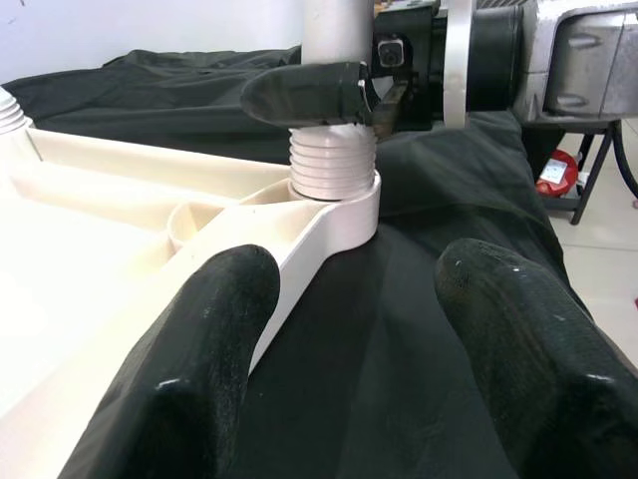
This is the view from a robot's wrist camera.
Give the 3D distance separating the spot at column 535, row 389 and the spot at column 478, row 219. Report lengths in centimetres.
23.8

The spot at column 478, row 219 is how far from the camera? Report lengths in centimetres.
28.3

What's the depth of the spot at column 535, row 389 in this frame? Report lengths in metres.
0.061

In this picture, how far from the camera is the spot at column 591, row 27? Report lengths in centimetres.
15.0

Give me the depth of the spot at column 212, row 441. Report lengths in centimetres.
6.2

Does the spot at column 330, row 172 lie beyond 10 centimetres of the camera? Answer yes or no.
yes

